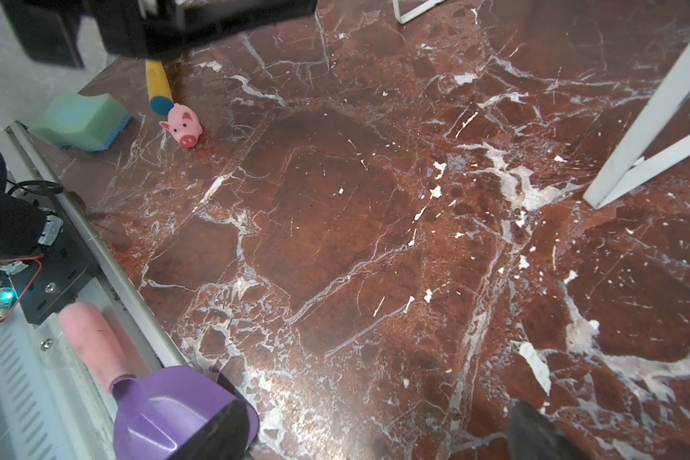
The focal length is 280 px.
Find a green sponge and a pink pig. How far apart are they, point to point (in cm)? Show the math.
Green sponge: pixel (83, 122), depth ~ 34.8 cm
Pink pig: pixel (184, 126), depth ~ 31.3 cm
Offset across the image ~ 14.8 cm
Depth offset = 34.8 - 31.3 = 3.5 cm
Total distance = sqrt(offset across the image**2 + depth offset**2) = sqrt(14.8**2 + 3.5**2) = 15.2 cm
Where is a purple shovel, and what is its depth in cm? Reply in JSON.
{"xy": [170, 403], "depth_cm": 18.6}
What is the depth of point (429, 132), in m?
0.26
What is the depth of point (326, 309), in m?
0.21
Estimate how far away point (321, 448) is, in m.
0.18
